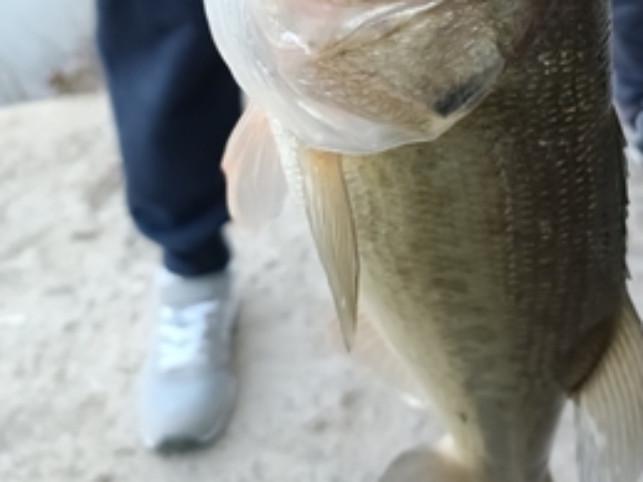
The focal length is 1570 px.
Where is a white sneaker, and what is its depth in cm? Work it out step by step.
Position in the image: (189, 361)
Endpoints: (175, 448), (202, 277)
Size in the image = √((202 - 175)² + (448 - 277)²) = 173 px
Physical size ≈ 16.1 cm
Distance from the camera = focal length · physical size / size in the image = 1570 · 16.1 / 173 = 146.1 cm
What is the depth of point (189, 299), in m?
1.506
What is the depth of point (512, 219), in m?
0.982
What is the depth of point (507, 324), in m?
1.027
